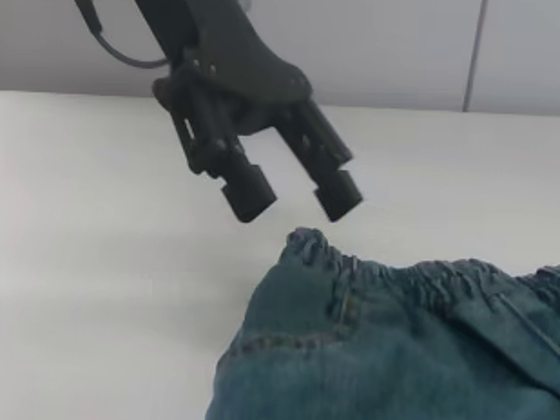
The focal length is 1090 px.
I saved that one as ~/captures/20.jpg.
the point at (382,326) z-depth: 52 centimetres
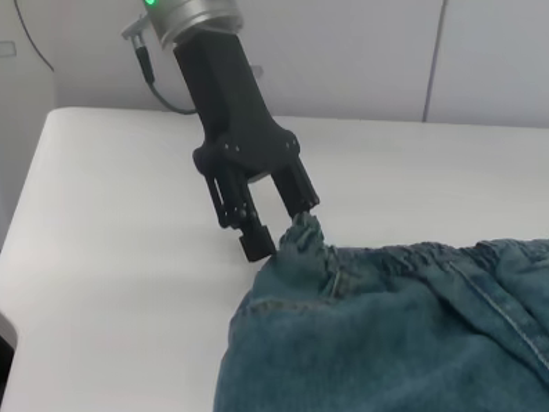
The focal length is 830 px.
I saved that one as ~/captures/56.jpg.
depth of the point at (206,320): 49 centimetres
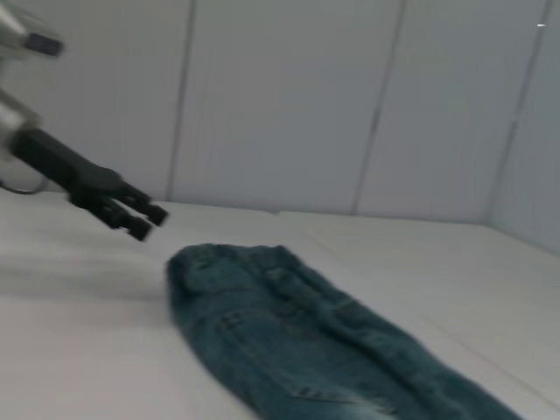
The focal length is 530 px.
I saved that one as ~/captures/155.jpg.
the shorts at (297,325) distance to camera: 50 centimetres
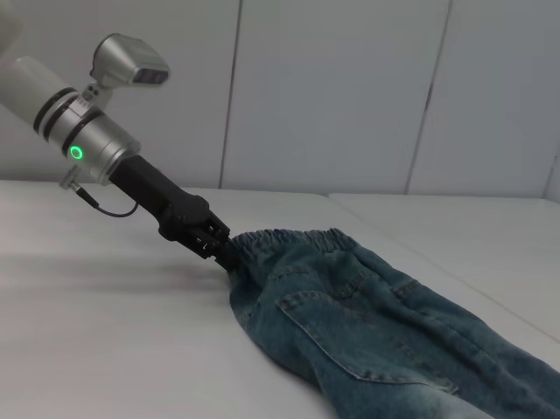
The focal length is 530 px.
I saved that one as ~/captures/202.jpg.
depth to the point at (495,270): 70 centimetres
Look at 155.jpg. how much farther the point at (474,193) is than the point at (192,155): 30 centimetres
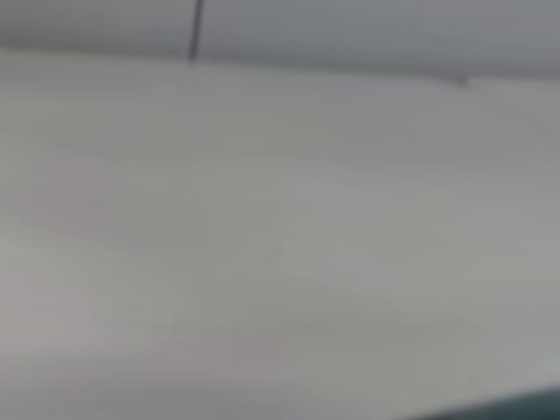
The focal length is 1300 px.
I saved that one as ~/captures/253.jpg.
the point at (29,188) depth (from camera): 60 centimetres
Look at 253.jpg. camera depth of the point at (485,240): 63 centimetres
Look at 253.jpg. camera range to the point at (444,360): 49 centimetres
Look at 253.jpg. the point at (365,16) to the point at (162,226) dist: 38 centimetres
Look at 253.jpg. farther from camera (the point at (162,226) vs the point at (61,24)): The point at (61,24)
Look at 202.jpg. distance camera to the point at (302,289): 47 centimetres
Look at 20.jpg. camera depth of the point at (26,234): 61 centimetres
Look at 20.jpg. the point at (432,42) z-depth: 87 centimetres
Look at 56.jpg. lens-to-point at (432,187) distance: 72 centimetres
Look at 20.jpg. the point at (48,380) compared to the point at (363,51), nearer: The point at (48,380)
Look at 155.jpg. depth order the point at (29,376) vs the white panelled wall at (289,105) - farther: The white panelled wall at (289,105)
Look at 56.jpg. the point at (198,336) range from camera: 47 centimetres
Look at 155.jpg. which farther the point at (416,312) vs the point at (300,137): The point at (300,137)
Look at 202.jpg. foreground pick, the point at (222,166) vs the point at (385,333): The point at (385,333)
